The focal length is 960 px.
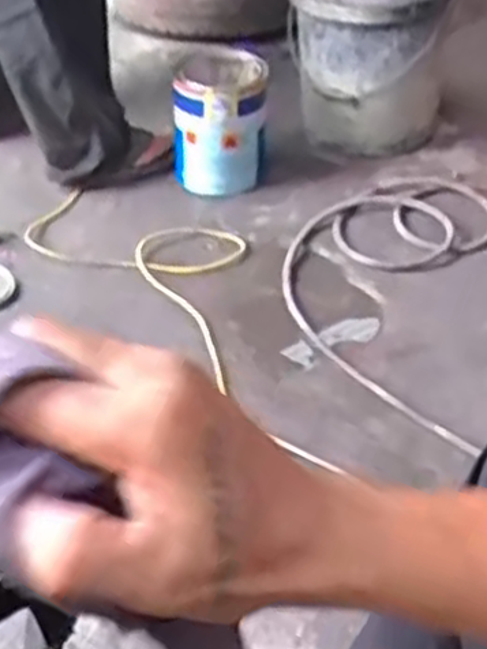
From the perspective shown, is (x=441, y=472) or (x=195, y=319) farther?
(x=195, y=319)

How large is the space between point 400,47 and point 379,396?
2.106ft

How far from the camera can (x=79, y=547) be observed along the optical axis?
28.7 centimetres

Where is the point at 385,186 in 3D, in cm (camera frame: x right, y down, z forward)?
(24.3, -23.6, 169.4)

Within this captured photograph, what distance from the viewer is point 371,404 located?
128.7 cm

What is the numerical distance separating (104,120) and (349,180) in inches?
17.71

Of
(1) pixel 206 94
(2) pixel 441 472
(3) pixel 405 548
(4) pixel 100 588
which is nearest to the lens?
(4) pixel 100 588

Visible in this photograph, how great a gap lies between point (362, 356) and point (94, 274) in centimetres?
46.2

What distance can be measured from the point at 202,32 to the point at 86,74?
0.631m

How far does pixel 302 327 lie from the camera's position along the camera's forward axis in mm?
1436

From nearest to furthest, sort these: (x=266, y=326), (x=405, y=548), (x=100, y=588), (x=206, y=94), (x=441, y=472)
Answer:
(x=100, y=588) → (x=405, y=548) → (x=441, y=472) → (x=266, y=326) → (x=206, y=94)

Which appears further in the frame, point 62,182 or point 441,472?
point 62,182

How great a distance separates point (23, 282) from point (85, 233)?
16.8cm

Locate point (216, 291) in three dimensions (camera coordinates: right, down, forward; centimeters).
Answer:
(-4.3, -5.2, 152.2)

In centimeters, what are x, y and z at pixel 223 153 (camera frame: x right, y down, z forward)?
(-3.6, -28.9, 166.2)

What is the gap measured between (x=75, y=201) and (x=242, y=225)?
0.934 ft

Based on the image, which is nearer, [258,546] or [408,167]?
[258,546]

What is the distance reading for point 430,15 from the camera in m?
1.594

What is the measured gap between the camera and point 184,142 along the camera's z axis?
5.525 feet

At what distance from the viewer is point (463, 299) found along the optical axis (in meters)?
1.436

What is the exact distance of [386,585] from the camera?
333 millimetres

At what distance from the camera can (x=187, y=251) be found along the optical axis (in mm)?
1588

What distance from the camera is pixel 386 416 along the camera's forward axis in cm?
127.3
